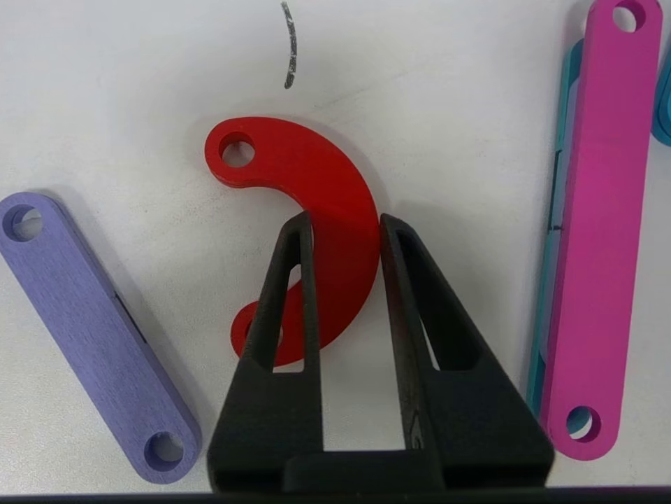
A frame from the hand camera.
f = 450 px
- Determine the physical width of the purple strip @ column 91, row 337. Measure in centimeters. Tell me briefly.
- Somewhere near 2.0cm.
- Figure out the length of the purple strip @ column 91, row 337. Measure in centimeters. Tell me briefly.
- Around 8.8cm, longest side.
